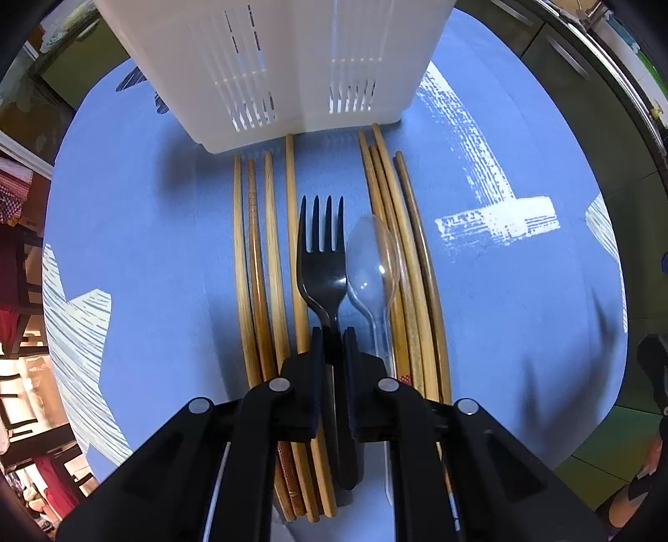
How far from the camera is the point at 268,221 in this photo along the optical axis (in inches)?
5.22

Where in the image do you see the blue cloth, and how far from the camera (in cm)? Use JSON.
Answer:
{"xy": [521, 292], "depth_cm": 13.4}

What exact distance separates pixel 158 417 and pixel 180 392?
31 mm

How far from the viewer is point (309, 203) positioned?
0.452 ft

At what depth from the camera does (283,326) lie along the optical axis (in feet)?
0.412

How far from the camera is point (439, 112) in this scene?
5.93 inches

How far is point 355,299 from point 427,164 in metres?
0.096

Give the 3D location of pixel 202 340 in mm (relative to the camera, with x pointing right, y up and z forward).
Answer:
(-72, -38, 126)

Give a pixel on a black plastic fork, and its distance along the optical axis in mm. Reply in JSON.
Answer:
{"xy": [321, 267], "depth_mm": 127}

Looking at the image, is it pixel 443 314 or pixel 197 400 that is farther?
pixel 443 314

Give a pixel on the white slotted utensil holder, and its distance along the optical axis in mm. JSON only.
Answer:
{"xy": [292, 62], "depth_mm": 83}

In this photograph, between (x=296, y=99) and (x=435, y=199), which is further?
(x=435, y=199)

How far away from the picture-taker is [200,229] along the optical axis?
0.443ft

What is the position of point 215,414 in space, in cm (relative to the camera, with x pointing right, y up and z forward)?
(-3.7, -4.5, 6.7)

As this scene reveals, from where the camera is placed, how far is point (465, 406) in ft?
0.212

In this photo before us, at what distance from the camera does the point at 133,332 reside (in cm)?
12.6

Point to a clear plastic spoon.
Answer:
[371,267]

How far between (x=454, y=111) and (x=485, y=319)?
15.2 centimetres

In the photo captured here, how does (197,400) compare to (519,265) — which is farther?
(519,265)

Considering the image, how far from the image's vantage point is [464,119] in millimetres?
151

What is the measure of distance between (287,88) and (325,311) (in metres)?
0.112
